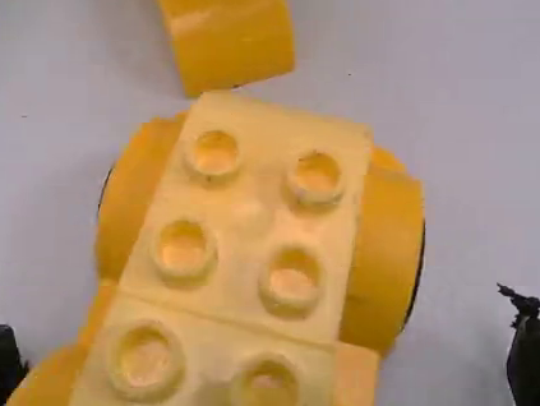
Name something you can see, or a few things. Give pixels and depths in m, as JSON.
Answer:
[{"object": "curved yellow block", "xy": [227, 3], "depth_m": 0.122}]

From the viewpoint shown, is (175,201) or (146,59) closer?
(175,201)

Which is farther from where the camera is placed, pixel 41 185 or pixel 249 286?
pixel 41 185

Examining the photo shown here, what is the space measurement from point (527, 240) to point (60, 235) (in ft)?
0.363

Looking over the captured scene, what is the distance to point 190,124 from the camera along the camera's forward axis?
82 mm

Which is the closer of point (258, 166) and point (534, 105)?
point (258, 166)

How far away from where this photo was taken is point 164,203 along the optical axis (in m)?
0.076

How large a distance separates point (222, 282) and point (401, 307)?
0.031 m

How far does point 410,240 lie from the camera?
0.083m

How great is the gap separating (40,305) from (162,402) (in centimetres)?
5.8

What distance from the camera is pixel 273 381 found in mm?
66

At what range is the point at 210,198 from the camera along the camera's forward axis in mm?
77

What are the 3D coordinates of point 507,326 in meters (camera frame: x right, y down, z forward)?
(0.052, 0.027, 0.111)

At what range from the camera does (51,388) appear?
70mm

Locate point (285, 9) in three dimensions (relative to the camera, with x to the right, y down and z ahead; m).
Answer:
(0.004, -0.050, 0.126)

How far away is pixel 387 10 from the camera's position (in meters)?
0.155

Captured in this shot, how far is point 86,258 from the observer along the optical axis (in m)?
0.114

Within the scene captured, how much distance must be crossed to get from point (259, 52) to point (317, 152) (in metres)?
0.060
